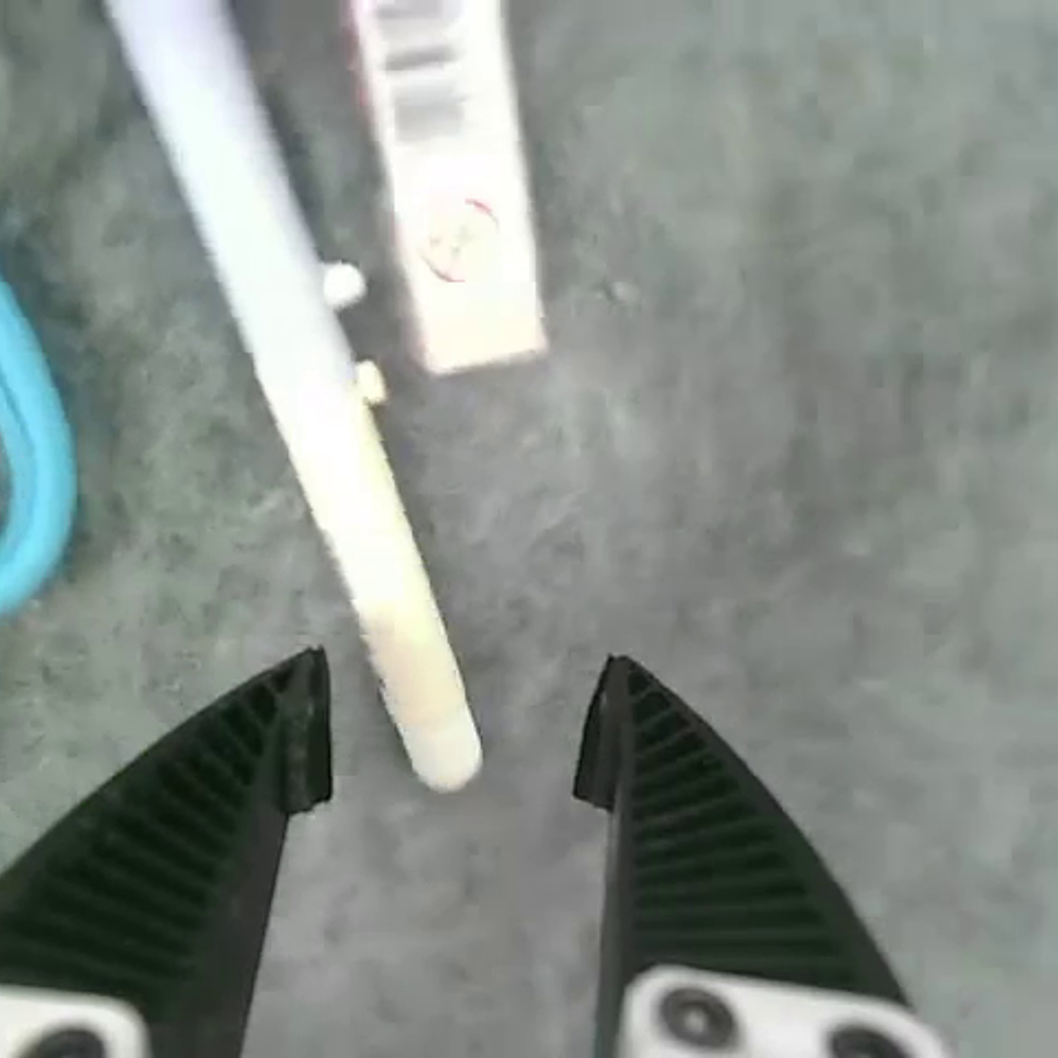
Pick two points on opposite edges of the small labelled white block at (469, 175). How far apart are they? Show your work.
Real size: about 1.9 cm
Edges: (387, 189), (526, 166)
Size in the image = sqrt((526 - 387)^2 + (189 - 166)^2) = 141 px
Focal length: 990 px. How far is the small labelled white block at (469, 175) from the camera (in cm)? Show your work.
Depth = focal length * real size / size in the image = 990 * 1.9 / 141 = 13.3 cm
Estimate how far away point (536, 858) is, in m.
0.17
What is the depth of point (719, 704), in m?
0.17
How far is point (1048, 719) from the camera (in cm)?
19.2
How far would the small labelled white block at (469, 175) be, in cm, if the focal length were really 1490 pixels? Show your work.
Depth = focal length * real size / size in the image = 1490 * 1.9 / 141 = 20.1 cm
